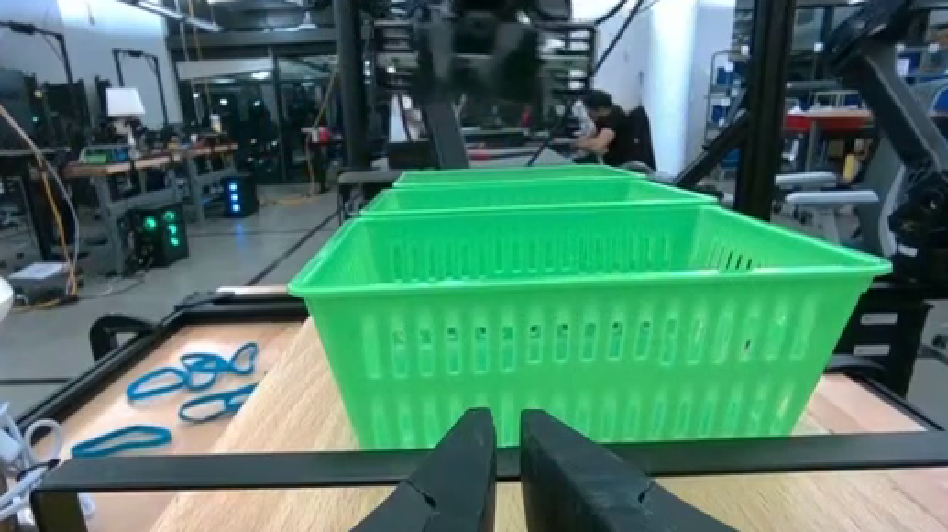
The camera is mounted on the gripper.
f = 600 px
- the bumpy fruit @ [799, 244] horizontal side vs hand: No bumpy fruit visible
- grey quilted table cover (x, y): No grey quilted table cover visible
